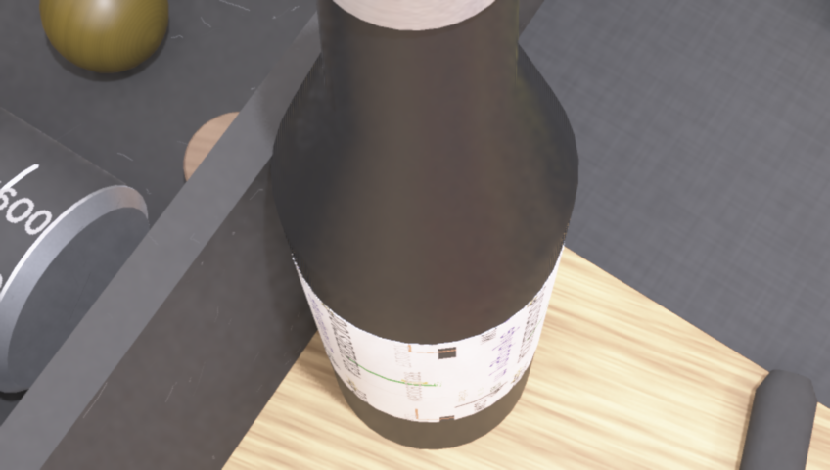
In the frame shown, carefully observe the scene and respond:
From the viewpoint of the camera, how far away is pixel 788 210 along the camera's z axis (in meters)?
0.374

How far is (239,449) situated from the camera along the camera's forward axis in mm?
352

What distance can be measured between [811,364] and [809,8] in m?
0.123

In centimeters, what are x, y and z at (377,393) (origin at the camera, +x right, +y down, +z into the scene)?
(-0.9, 3.9, 29.5)

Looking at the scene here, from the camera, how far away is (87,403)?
9.24 inches

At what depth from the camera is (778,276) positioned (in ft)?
1.201

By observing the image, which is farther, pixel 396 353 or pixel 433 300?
pixel 396 353

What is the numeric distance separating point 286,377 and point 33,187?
0.095 m

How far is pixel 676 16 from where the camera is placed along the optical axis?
399 millimetres

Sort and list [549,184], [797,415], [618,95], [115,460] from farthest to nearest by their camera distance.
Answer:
[618,95] > [797,415] > [115,460] > [549,184]

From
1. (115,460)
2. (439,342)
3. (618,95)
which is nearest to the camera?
(439,342)

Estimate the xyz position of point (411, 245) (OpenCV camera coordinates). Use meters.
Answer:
(-0.001, 0.002, 0.207)

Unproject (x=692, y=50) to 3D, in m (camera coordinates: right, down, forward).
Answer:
(0.092, -0.061, 0.395)

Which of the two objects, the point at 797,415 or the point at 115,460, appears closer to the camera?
the point at 115,460

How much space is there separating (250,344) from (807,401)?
0.158 m

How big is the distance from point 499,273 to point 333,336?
0.064 metres

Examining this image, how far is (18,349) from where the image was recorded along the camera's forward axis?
0.313m

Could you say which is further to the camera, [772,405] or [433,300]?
[772,405]

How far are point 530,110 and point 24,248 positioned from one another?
15.7cm

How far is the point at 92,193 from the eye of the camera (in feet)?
1.034

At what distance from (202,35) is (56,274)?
0.119 meters

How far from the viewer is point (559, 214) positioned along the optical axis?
222 mm

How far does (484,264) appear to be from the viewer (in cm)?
21.4
